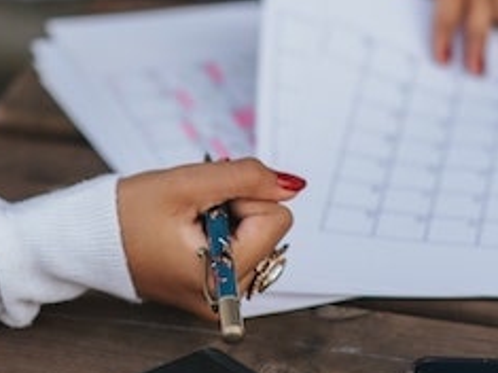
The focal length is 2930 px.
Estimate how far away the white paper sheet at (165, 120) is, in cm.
169.8
